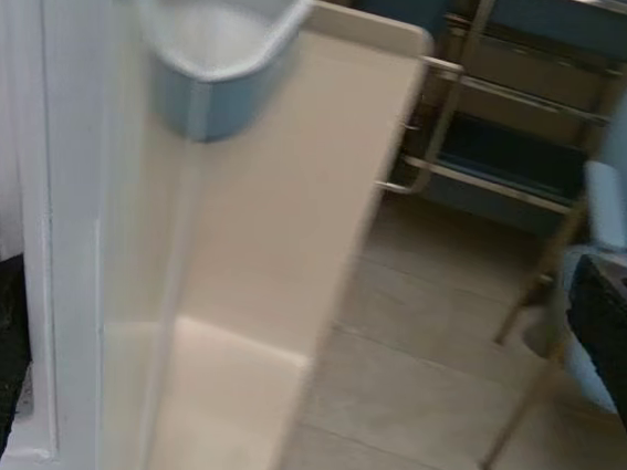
> Range to pixel 466,291?
[a] 2.09 m [b] 1.01 m [c] 0.49 m
[a] 2.09 m
> Please tell me the depth of pixel 186,293 as seen from the camera.
[a] 0.22 m [b] 0.45 m
[b] 0.45 m
> closest to cam between pixel 346,347 and pixel 204,192?
[a] pixel 346,347 [b] pixel 204,192
[b] pixel 204,192
> What depth does the camera see pixel 324,225 at?
[a] 0.34 m [b] 0.54 m
[b] 0.54 m
> Find the distance between pixel 438,388 and the camera.
[a] 0.88 m [b] 0.22 m [c] 1.74 m [d] 0.44 m
[c] 1.74 m
